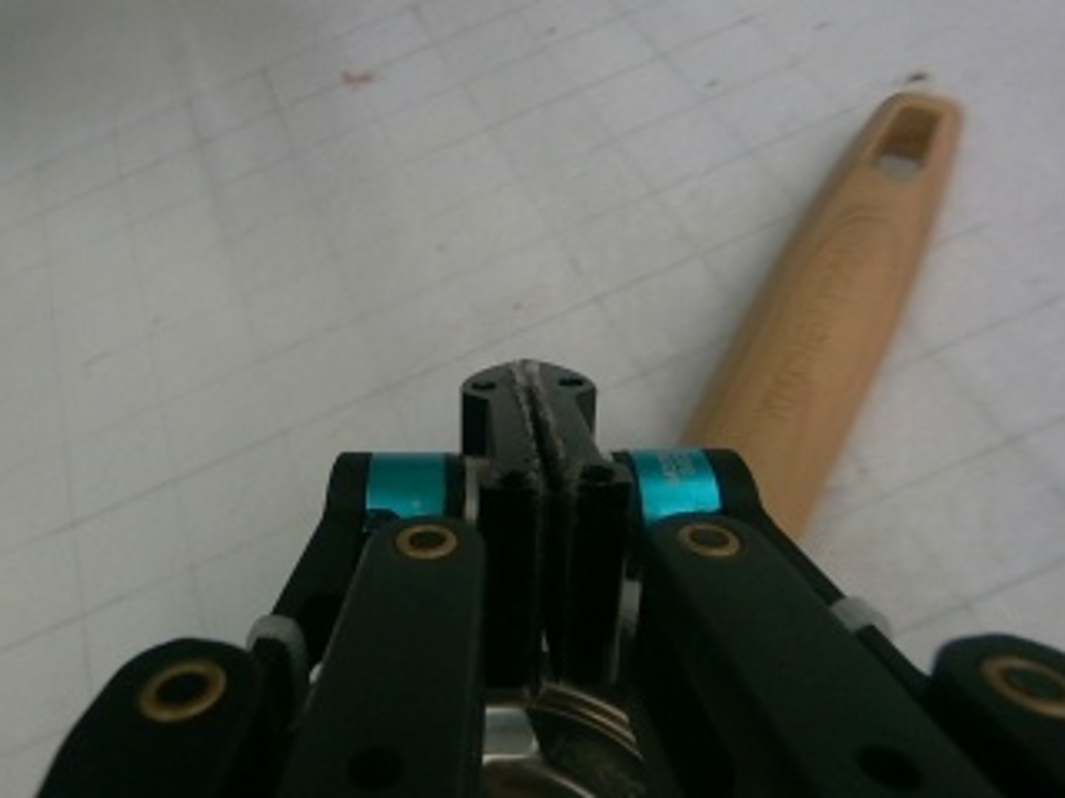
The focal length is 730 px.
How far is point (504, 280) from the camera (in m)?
0.16
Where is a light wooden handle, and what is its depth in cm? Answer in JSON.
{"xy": [823, 314], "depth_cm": 12.2}
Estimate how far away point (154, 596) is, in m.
0.14
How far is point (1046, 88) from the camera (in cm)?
15.3
